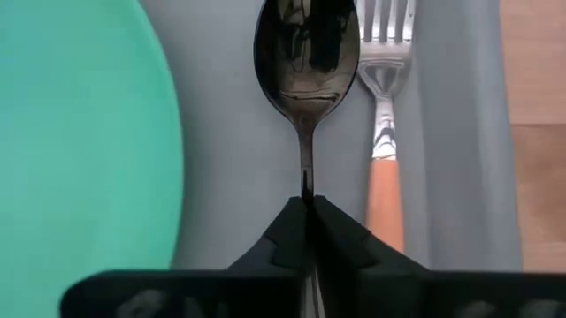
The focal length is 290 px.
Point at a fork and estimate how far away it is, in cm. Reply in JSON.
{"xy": [386, 16], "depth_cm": 12.1}
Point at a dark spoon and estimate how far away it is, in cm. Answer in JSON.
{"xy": [307, 34], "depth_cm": 10.3}
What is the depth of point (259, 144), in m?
0.125
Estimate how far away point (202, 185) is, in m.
0.125
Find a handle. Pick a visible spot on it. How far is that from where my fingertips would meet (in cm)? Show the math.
Where the fingertips would meet: at (310, 206), depth ≈ 10.9 cm
Handle: at (384, 222), depth ≈ 10.7 cm
Ahead = object depth − fingertip depth = 10.7 − 10.9 = -0.2 cm
Right of the fingertips ≈ 2.8 cm
Down from the fingertips ≈ 0.6 cm
Total distance = √(ahead² + right² + down²) = √((-0.2)² + 2.8² + 0.6²) = 2.9 cm
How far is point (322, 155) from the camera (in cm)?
12.2
